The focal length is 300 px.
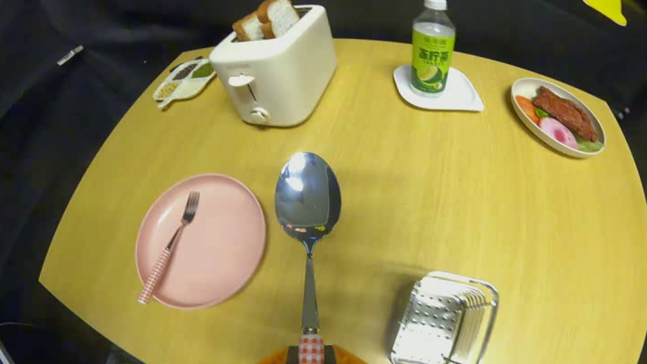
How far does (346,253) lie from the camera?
343 mm

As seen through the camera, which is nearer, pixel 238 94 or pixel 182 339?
pixel 182 339

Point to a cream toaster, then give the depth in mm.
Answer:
(275,67), 363 mm

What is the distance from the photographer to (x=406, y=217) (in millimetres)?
357

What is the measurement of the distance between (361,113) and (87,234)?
57.5 cm

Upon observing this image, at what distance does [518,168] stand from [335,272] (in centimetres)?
31.4

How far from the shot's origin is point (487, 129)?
1.374 feet

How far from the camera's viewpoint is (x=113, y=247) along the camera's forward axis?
16.32 inches

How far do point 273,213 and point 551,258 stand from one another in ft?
1.249

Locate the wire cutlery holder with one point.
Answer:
(445, 325)

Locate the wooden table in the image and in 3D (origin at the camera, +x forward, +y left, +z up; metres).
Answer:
(452,198), at (0.361, -0.167, -0.019)

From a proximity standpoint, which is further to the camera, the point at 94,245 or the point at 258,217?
the point at 94,245

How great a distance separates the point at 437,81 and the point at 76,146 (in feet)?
3.746

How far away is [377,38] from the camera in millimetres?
690

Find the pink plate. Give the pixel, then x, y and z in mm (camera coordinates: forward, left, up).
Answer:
[217, 252], at (369, 143, -104)

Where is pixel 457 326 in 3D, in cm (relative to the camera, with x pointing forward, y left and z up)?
(26.6, -15.1, -17.4)

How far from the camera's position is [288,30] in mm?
377

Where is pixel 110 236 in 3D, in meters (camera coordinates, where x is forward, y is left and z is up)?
(0.429, 0.386, -0.093)

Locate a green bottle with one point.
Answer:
[432, 48]

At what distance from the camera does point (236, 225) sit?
0.384 m

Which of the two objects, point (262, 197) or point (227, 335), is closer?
point (227, 335)

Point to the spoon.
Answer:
(308, 211)

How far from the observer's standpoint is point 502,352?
9.35 inches
